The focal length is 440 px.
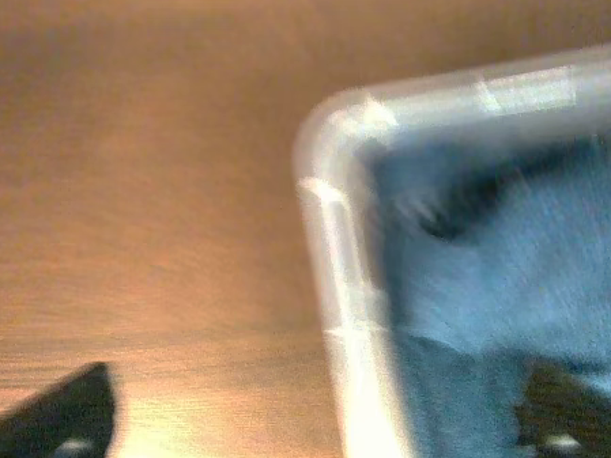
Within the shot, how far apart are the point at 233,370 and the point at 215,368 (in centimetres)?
1.3

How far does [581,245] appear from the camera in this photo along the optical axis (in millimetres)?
169

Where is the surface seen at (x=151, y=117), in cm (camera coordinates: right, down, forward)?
(-11.3, -8.2, 32.9)

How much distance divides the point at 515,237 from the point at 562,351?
52 mm

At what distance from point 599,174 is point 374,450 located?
0.471ft

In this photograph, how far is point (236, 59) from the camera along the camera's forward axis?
325 mm

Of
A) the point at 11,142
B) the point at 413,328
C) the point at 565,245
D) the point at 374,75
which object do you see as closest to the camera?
the point at 565,245

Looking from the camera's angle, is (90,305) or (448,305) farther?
(90,305)

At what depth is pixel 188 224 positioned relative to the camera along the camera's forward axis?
1.055ft

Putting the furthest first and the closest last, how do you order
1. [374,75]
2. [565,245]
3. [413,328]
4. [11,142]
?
[11,142]
[374,75]
[413,328]
[565,245]

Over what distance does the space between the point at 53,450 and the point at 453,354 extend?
153 mm

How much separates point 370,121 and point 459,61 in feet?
0.570

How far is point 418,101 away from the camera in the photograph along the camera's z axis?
177 mm

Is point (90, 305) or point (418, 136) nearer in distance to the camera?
point (418, 136)

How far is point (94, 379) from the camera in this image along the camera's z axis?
8.8 cm

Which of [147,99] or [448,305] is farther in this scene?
[147,99]

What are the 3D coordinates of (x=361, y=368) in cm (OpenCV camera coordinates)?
(2.3, 5.7, 17.8)

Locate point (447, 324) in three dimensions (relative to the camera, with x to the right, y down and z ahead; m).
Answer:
(0.060, 0.040, 0.184)

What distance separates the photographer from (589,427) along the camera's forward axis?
0.069m

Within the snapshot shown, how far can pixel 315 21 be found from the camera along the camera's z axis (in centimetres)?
32.1

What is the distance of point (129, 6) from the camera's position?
336 mm

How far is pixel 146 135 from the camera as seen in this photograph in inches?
12.94

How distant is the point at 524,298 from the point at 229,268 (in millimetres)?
201
